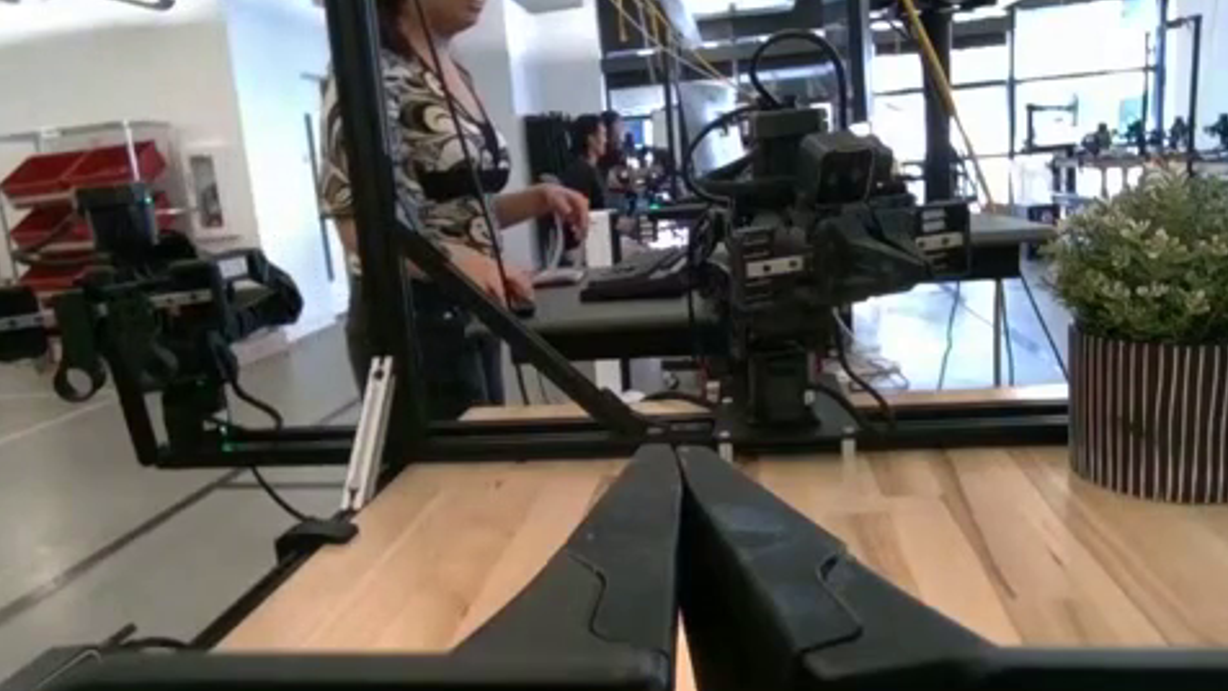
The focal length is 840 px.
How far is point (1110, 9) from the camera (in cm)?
467.5
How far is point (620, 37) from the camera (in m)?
4.997
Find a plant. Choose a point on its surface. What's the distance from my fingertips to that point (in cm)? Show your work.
Where the fingertips would meet: at (684, 477), depth ≈ 10.9 cm
Plant: at (1185, 266), depth ≈ 55.1 cm
Ahead = object depth - fingertip depth = 55.1 - 10.9 = 44.2 cm
Right of the fingertips ≈ 37.5 cm
Down from the fingertips ≈ -6.3 cm
Distance = sqrt(ahead^2 + right^2 + down^2) = sqrt(44.2^2 + 37.5^2 + (-6.3)^2) = 58.3 cm
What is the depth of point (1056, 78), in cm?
474.4
